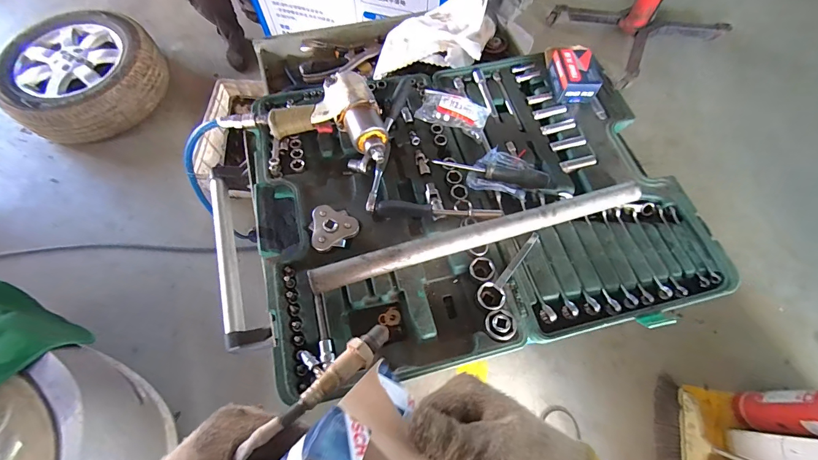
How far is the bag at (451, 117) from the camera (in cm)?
66.5
